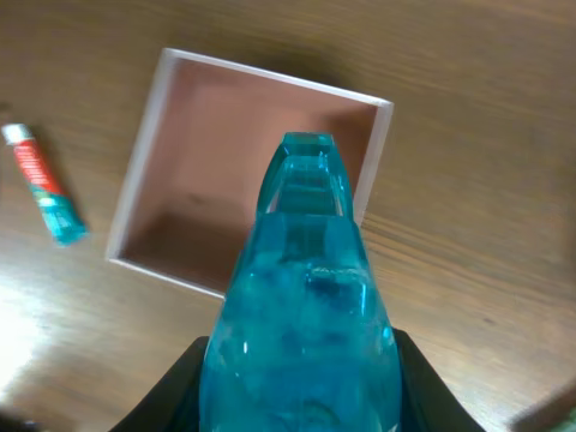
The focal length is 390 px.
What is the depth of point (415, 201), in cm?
39.7
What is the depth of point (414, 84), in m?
0.401
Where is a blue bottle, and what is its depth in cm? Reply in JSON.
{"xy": [301, 376], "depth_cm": 8.0}
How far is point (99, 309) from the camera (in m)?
0.430
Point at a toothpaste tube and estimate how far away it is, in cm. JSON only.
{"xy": [64, 223], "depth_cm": 42.6}
